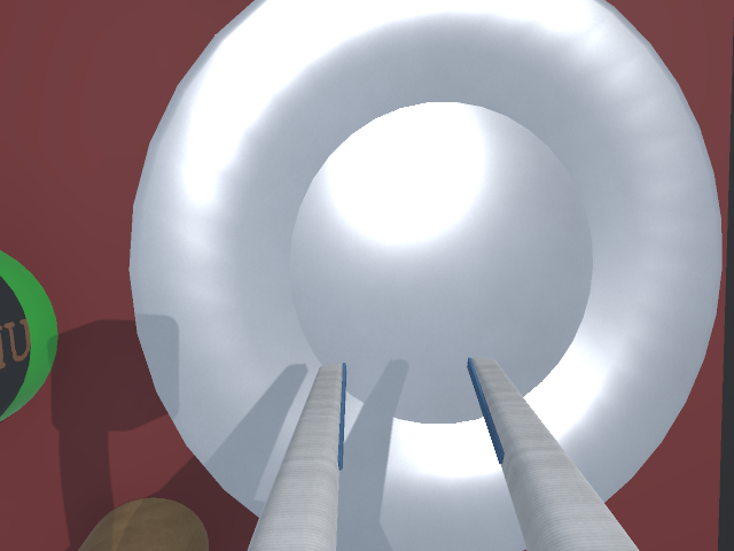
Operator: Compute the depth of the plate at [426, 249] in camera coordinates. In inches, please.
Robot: 6 inches.
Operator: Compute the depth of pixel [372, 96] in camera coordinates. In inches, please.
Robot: 6 inches.
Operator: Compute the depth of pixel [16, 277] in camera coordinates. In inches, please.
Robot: 5 inches.
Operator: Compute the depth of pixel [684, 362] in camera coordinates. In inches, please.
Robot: 7 inches.
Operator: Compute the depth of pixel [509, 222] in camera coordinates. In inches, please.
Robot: 7 inches.
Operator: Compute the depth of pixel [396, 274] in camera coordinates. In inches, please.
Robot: 6 inches.
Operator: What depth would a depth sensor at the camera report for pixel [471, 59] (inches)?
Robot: 6 inches.
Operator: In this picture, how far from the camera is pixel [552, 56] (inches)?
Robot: 6 inches.
